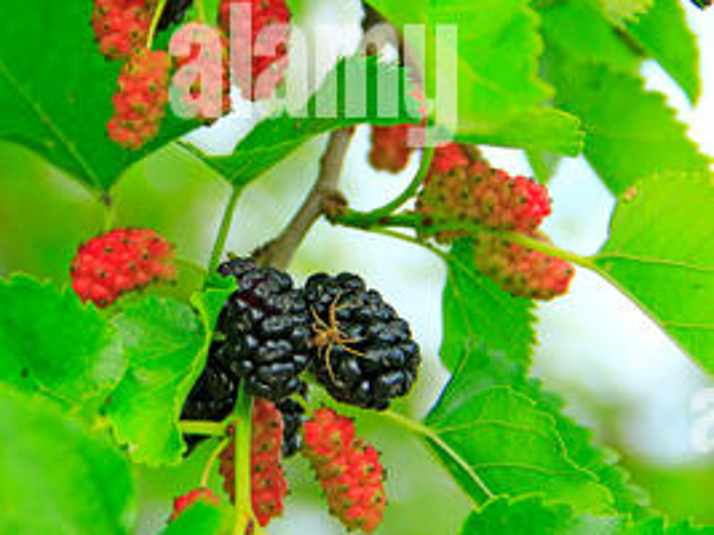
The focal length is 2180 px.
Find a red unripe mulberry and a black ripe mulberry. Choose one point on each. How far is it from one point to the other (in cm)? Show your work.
Red unripe mulberry: pixel (260, 464), depth ≈ 33.6 cm
Black ripe mulberry: pixel (266, 330), depth ≈ 32.8 cm
Offset in the image plane ≈ 2.1 cm
Depth offset = 33.6 - 32.8 = 0.8 cm
Total distance = √(offset in the image plane² + depth offset²) = √(2.1² + 0.8²) = 2.2 cm
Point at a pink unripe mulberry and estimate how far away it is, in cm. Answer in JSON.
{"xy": [346, 469], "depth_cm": 34.5}
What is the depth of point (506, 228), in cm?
36.8
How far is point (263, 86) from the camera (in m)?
0.34
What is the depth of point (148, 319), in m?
0.32
